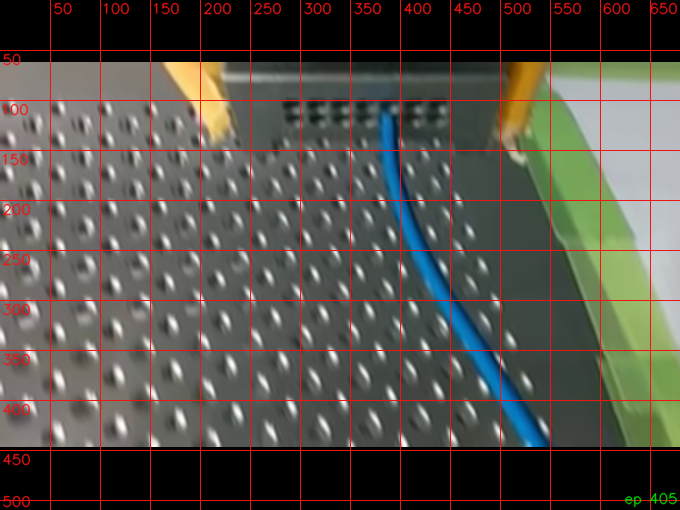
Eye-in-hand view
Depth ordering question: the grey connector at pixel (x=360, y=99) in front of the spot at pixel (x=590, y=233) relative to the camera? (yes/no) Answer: yes
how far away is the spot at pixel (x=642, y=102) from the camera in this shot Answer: approximately 46.8 cm
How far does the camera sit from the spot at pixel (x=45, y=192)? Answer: approximately 33.2 cm
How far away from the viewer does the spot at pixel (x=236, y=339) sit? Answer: approximately 30.9 cm
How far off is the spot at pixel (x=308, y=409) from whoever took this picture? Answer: approximately 29.8 cm
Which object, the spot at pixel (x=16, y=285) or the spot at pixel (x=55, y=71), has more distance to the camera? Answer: the spot at pixel (x=55, y=71)
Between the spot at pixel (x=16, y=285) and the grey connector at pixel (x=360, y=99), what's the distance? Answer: approximately 22.4 cm
